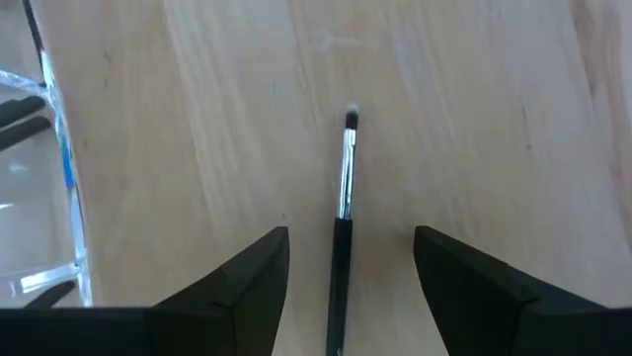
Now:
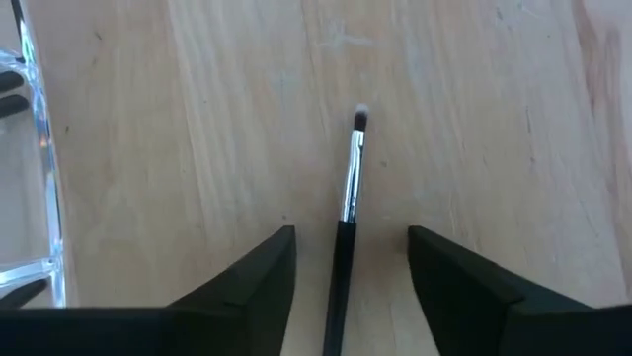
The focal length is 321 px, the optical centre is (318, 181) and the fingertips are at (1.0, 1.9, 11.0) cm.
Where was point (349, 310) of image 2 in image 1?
[349, 307]
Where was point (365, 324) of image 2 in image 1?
[368, 321]
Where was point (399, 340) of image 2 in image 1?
[399, 335]
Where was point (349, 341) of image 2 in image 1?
[354, 336]
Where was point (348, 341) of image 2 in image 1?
[353, 336]
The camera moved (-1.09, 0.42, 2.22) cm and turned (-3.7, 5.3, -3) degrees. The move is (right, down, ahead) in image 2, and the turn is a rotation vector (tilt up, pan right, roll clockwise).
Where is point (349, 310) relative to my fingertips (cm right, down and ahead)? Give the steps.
Same point in image 1: (349, 307)
Lens distortion: small
Without the rotation = (349, 307) rotated by (3.7, -5.3, 3) degrees = (313, 284)
Disparity in x = 313 - 349 = -36 px
Pixels from centre = 313 - 318 = -5 px
Depth = (focal length * move right - pixels from centre * move ahead) / disparity = (321 * (-1.09) - (-5) * 2.22) / (-36) = (-349.89 - (-11.1)) / (-36) = -338.79 / (-36) = 9.4 cm
Right of the camera = (x - centre x) * depth / focal length = (349 - 318) * 9.4 / 321 = 0.9 cm
Down from the camera = (y - centre y) * depth / focal length = (310 - 181) * 9.4 / 321 = 3.8 cm
From the fingertips = (right, down, depth) - fingertips = (0.9, 3.8, 9.4) - (1.0, 1.9, 11.0) = (-0.1, 1.9, -1.6) cm
Between the fingers? maybe
